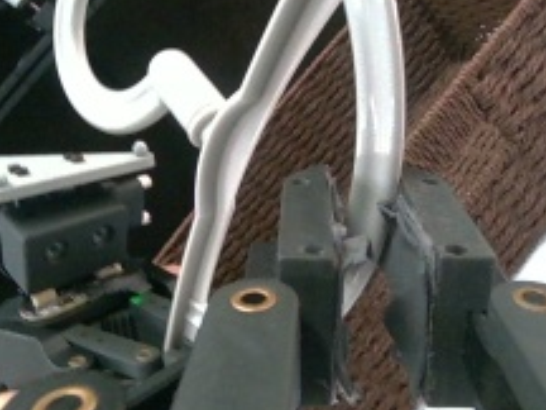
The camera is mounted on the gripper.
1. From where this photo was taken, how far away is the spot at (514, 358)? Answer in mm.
61 millimeters
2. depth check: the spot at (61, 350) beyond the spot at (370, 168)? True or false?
true
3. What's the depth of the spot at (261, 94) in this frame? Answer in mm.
94 millimeters
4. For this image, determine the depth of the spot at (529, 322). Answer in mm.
65 millimeters
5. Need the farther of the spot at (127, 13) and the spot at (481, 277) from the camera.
the spot at (127, 13)
